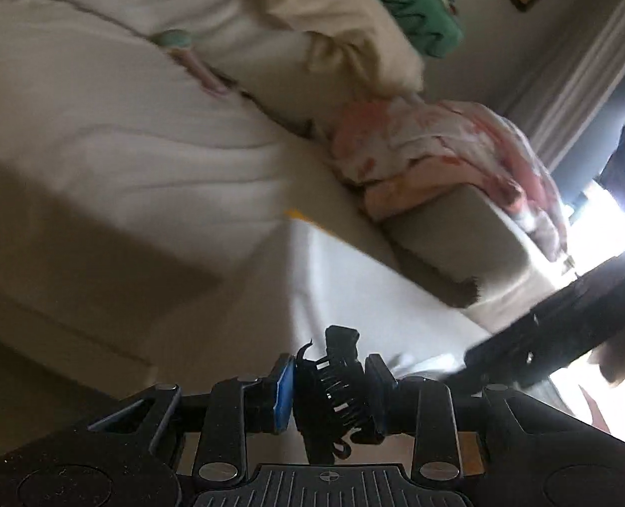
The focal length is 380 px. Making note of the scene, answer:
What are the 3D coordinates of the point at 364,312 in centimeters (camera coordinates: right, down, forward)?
(4.4, 5.0, 31.5)

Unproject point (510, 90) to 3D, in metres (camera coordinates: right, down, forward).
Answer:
(0.608, -0.519, 0.968)

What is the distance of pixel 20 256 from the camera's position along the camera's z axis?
33.7 centimetres

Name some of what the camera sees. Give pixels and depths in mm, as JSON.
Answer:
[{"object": "beige sofa", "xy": [76, 107], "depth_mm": 375}, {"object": "pink floral blanket", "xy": [452, 152], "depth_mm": 661}, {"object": "white cloth-covered table", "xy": [347, 288], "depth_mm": 326}]

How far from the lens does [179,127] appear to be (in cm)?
49.4

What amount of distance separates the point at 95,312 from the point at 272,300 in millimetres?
272

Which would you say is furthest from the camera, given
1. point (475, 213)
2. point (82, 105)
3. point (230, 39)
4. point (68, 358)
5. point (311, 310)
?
point (230, 39)

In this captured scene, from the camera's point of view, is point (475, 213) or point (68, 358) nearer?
point (68, 358)

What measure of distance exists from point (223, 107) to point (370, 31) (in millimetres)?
380

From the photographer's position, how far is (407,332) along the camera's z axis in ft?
1.11

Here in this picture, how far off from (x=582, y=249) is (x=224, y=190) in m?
2.88

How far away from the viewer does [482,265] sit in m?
0.48

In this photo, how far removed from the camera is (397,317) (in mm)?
350

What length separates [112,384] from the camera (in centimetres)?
47.4

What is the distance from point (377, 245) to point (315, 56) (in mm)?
492

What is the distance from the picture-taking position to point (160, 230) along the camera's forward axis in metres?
0.37

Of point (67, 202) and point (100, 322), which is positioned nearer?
point (67, 202)

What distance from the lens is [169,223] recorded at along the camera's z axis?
37.6 cm
